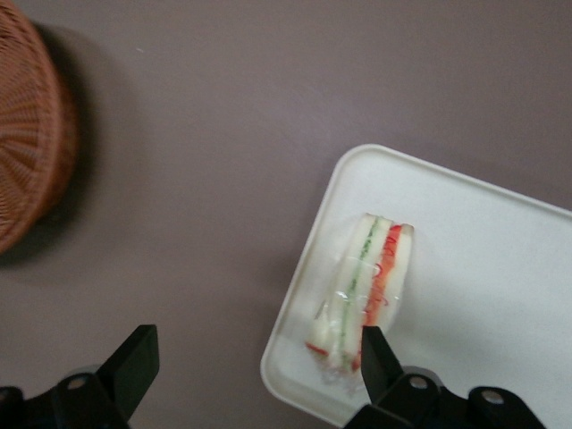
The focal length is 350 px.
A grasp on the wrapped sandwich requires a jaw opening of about 56 mm.
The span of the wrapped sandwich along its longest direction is 132 mm.
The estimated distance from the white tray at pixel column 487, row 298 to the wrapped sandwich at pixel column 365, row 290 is 118 mm.
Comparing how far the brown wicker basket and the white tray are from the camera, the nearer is the white tray.
